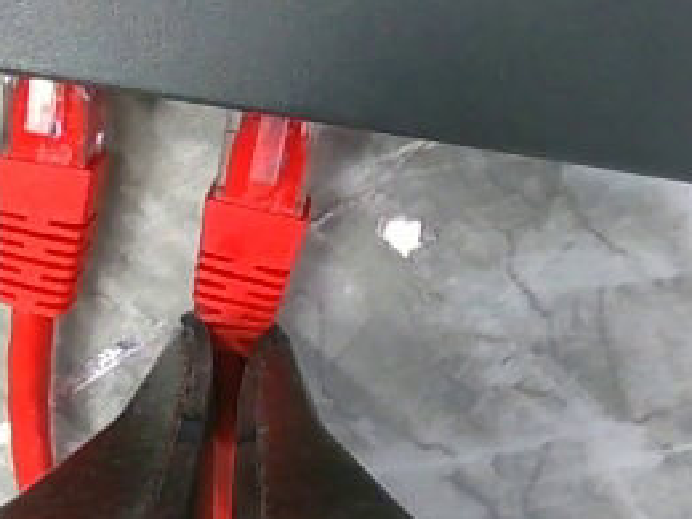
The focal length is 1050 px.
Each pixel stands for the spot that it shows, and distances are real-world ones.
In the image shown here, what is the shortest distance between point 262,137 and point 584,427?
0.217 feet

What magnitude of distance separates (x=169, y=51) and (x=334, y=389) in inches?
2.44

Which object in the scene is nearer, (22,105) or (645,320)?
(22,105)

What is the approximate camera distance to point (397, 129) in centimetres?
12.0

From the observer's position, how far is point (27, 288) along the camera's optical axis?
0.14 meters

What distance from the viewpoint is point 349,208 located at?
0.486ft

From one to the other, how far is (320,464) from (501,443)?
70mm

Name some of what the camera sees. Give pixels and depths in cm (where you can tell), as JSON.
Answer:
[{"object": "switch port", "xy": [272, 107], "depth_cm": 11.8}, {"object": "red cable", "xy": [224, 424]}]

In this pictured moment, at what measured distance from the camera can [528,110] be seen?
11.8cm

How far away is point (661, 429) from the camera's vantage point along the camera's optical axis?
15.7cm

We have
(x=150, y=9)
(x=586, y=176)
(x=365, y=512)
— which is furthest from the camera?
(x=586, y=176)

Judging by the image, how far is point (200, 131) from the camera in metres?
0.14

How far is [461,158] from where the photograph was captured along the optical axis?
0.14m

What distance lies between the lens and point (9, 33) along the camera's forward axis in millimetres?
115

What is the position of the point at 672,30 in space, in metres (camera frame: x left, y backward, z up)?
(-0.035, -0.115, 0.025)

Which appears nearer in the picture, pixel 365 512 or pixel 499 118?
pixel 365 512

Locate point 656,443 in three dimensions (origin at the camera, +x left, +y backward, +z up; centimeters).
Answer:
(-4.5, -15.8, -2.7)
